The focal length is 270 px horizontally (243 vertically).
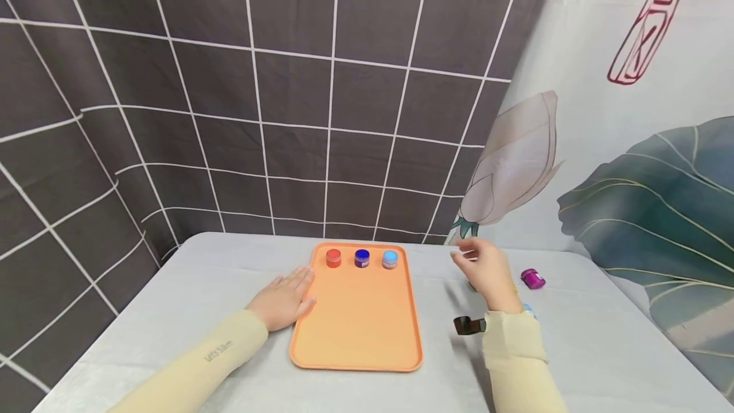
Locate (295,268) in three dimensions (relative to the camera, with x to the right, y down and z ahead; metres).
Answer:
(-0.142, 0.143, 0.563)

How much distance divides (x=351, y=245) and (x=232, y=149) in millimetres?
347

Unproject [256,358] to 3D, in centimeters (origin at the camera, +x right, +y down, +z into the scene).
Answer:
(-16.5, 26.2, 41.7)

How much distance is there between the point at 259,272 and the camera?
1.789 ft

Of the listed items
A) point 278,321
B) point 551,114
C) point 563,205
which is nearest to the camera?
point 278,321

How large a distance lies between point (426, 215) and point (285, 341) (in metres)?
0.395

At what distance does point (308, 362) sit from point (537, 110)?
0.618 meters

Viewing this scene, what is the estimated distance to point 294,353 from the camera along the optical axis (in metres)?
0.428

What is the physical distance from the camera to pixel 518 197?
0.597 meters

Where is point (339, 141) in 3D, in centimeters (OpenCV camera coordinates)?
(-4.7, -14.1, 52.9)

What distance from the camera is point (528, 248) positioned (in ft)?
2.225

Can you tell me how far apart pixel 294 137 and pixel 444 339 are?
1.604ft

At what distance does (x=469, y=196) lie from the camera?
0.628 metres

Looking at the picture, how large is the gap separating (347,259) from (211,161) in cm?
37.1

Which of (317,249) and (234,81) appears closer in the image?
(234,81)

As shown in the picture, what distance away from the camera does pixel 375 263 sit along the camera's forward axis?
2.011 ft

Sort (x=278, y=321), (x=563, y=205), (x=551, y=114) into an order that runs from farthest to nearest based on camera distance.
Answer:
(x=563, y=205)
(x=551, y=114)
(x=278, y=321)

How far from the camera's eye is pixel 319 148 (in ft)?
1.759

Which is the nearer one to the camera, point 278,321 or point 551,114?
point 278,321

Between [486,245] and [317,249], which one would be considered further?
[317,249]

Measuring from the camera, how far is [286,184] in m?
0.581

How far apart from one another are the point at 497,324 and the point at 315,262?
36.7 cm

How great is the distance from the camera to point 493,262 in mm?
416
